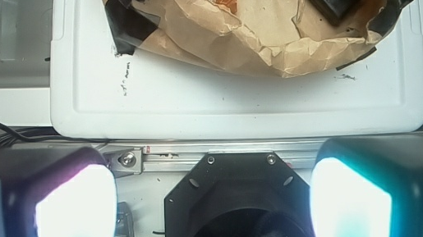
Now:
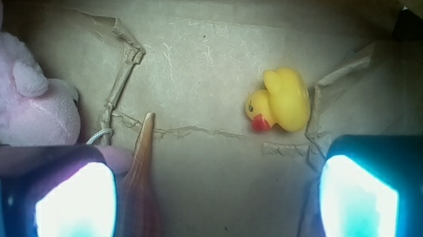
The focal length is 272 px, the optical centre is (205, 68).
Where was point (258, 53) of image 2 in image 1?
out of view
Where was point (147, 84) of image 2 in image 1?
out of view
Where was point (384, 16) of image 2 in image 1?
out of view
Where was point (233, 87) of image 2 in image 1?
out of view
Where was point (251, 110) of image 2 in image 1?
out of view
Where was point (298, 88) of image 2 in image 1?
out of view
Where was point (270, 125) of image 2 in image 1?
out of view
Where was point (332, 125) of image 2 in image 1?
out of view
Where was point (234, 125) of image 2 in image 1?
out of view
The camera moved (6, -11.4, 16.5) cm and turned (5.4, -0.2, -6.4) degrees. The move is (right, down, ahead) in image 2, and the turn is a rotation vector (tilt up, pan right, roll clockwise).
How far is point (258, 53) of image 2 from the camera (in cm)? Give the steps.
Same point in image 1: out of view, so can't triangulate
Depth by eye: about 15.1 cm
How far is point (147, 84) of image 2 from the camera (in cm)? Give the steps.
Same point in image 1: out of view, so can't triangulate
Depth by eye: about 14.9 cm
